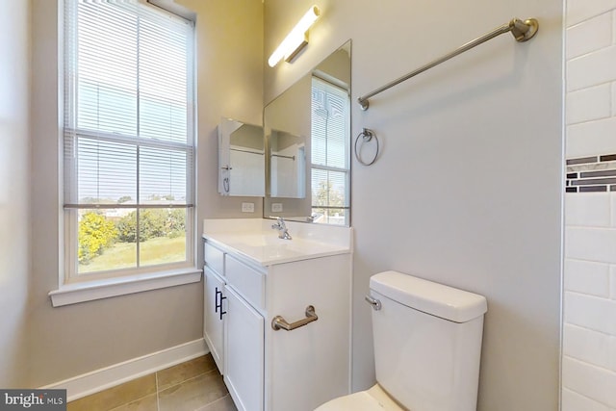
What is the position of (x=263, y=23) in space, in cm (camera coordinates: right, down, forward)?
(-40, -161, 208)

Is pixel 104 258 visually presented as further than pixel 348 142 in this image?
Yes

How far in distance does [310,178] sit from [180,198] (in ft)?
3.42

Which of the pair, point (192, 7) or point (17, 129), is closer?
point (17, 129)

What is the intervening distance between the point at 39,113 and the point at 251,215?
1.39 metres

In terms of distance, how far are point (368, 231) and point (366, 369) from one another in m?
0.67

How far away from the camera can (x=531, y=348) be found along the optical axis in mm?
669

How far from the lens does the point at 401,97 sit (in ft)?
3.26

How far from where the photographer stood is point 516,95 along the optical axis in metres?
0.69

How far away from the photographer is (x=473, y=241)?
2.58 feet

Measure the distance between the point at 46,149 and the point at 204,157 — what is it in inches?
33.1

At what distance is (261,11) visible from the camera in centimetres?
208

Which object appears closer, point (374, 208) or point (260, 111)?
point (374, 208)

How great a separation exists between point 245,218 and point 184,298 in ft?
2.46

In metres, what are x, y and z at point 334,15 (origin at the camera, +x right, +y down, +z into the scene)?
(0.15, -1.06, 1.31)

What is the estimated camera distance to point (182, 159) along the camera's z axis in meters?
1.82

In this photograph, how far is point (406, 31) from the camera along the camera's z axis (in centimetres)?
97

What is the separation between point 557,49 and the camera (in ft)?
2.03

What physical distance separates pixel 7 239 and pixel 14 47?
0.90 metres

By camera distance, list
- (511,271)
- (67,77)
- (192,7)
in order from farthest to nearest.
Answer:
(192,7) > (67,77) > (511,271)

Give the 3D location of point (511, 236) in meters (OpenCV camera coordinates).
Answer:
(0.61, 0.09, 0.70)

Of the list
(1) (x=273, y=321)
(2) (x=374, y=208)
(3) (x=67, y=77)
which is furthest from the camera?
(3) (x=67, y=77)

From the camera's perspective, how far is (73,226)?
1.47 metres
